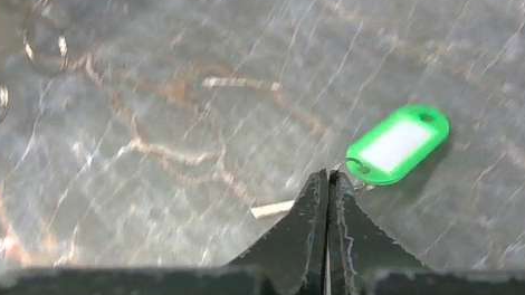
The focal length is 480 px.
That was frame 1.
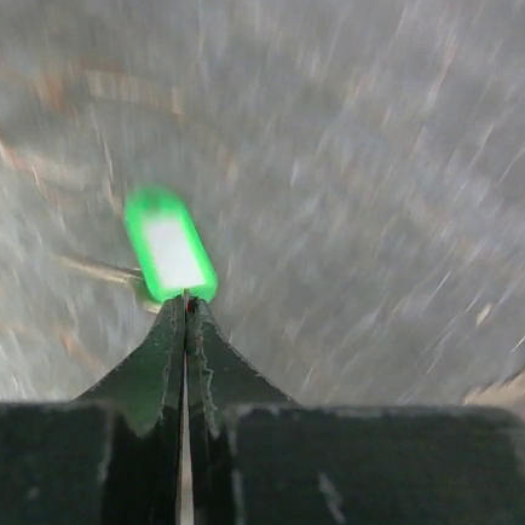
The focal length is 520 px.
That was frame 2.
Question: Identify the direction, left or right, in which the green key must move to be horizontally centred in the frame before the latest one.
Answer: left

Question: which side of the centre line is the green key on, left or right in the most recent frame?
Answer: left

